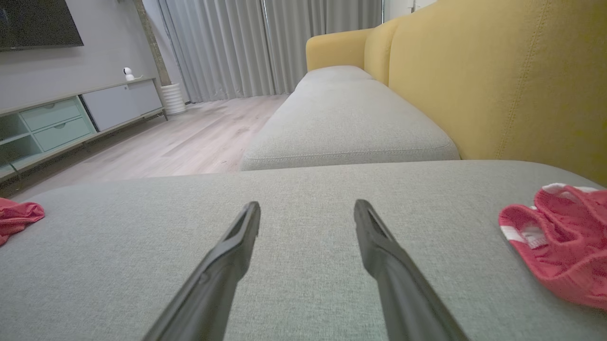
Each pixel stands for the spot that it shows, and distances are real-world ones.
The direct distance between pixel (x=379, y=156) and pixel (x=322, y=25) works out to 3265 mm.
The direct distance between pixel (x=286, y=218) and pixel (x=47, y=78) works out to 2777 mm.
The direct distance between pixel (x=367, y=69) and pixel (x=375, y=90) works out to 1257 mm.
